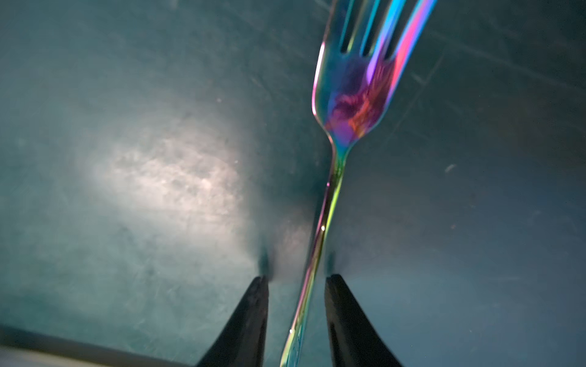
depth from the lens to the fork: 2.5 inches
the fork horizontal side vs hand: right
